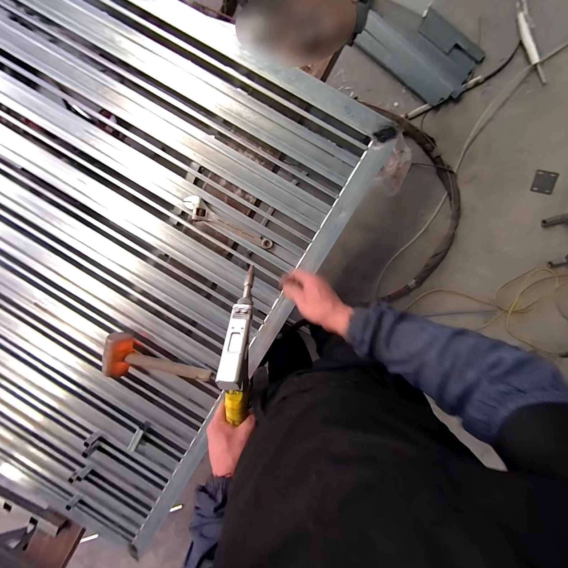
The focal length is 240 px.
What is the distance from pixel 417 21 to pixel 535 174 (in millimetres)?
935

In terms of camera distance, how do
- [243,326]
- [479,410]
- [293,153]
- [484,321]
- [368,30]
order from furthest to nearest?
[484,321] → [368,30] → [293,153] → [243,326] → [479,410]

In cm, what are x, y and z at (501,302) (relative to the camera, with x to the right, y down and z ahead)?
(118.2, 10.0, 132.2)

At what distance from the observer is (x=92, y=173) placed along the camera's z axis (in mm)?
674

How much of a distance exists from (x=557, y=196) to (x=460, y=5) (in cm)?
106.3

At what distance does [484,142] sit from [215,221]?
56.20 inches

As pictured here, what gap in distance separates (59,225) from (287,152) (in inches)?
26.74

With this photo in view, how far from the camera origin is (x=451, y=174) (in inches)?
48.18

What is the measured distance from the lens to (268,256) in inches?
24.19

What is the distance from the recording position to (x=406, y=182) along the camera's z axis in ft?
4.07

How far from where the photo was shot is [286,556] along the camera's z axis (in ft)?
0.67

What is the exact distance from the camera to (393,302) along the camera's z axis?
4.310ft

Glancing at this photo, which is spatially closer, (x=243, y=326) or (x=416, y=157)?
(x=243, y=326)

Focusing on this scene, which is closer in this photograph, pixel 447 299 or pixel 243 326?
pixel 243 326

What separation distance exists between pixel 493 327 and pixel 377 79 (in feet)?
4.77

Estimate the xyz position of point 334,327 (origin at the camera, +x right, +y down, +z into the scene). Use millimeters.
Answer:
(85, 73, 409)

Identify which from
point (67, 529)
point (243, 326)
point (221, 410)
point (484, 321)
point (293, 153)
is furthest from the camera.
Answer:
point (484, 321)

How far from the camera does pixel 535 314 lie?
132.8 cm

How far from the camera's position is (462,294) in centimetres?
135.2

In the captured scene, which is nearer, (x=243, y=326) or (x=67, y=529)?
(x=243, y=326)

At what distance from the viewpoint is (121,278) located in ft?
2.25

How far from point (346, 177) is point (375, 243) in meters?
0.84

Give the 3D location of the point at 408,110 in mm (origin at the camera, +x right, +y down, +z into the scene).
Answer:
(631, -885, 1236)
